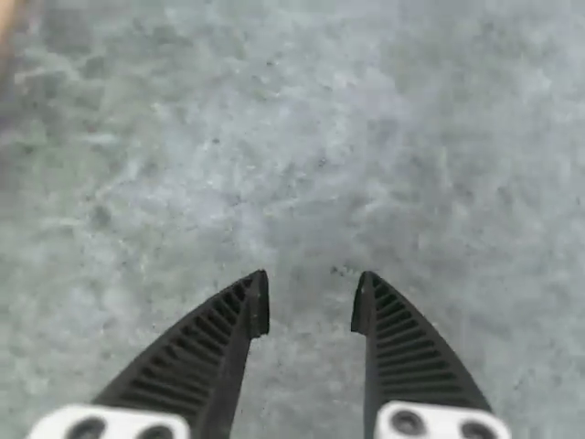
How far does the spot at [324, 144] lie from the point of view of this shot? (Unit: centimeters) Roughly 16.0 cm.
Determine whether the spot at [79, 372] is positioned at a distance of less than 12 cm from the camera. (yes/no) no
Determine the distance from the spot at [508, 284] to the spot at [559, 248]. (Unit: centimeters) It's about 2.7 cm.
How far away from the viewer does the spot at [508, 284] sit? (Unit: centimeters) 16.6 cm.
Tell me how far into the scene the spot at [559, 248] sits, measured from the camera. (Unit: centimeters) About 16.8 cm from the camera.
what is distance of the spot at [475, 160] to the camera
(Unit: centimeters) 16.6 cm from the camera.
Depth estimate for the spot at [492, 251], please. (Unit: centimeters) Around 16.6 cm.
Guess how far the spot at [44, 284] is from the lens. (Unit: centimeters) Somewhere near 14.9 cm.
